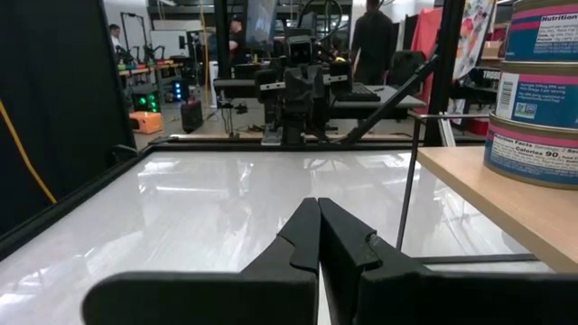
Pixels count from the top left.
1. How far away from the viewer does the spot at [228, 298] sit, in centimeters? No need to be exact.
4
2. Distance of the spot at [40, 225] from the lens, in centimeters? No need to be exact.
44
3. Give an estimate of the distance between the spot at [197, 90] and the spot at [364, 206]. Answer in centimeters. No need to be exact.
486
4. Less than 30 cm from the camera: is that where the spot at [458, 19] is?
No
